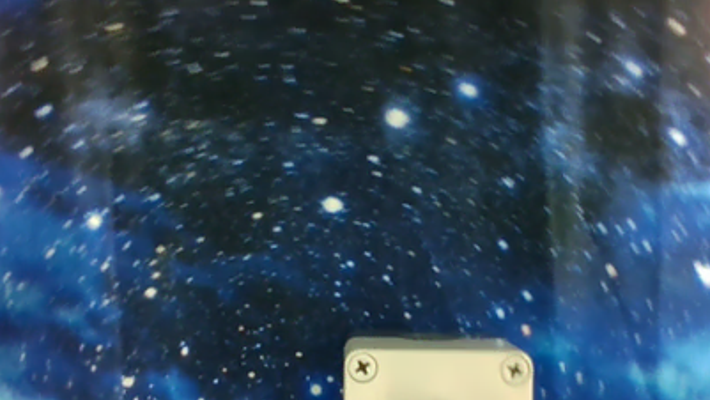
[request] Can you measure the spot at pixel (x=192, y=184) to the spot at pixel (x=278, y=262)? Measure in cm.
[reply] 5.8 cm
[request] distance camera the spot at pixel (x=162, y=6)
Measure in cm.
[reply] 40.2 cm
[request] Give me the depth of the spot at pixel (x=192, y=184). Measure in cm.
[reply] 39.8 cm
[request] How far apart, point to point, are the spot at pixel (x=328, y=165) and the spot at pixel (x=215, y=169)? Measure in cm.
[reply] 5.6 cm
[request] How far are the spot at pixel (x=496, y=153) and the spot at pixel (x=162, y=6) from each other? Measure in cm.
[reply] 18.0 cm
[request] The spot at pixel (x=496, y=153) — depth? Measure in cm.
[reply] 40.0 cm
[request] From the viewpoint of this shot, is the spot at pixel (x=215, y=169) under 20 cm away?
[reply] no
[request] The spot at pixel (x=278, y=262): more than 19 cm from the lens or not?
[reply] yes
